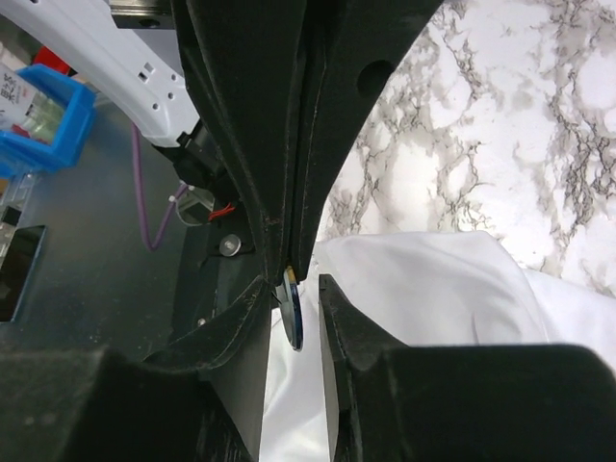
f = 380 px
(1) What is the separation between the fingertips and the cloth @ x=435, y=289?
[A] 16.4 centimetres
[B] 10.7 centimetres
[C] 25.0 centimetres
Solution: A
